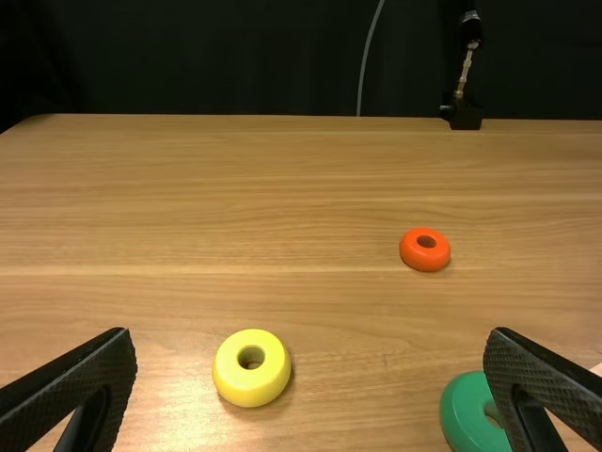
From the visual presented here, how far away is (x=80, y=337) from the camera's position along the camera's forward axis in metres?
0.258

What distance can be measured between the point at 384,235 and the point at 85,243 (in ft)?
0.920

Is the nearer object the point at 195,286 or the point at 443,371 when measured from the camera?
the point at 443,371

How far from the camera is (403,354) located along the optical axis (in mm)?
253

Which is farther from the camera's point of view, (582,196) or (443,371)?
(582,196)

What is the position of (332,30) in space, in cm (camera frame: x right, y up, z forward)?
(4.7, 31.7, 60.0)

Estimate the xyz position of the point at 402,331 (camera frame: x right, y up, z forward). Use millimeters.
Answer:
(72, -79, 268)

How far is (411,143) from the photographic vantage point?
1.711 feet

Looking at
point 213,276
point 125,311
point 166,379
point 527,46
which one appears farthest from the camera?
point 527,46

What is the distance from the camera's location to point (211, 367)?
0.242 metres

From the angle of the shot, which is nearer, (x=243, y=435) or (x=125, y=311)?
(x=243, y=435)

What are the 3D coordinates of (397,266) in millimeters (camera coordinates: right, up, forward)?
(82, -37, 322)

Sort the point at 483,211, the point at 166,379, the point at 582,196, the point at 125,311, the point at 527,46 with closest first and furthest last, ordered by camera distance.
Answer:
the point at 166,379, the point at 125,311, the point at 483,211, the point at 582,196, the point at 527,46

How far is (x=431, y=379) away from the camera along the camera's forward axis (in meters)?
0.239

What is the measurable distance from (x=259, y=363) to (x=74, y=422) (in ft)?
0.591

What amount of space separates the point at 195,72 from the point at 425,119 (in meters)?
0.400

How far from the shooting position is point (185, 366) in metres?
0.242

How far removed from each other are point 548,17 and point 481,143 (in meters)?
0.281

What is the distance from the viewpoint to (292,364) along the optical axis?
0.805 feet

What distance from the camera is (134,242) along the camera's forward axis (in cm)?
34.0

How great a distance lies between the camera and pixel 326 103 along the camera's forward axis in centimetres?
66.9

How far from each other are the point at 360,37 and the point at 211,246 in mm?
461

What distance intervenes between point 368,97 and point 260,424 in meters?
0.585
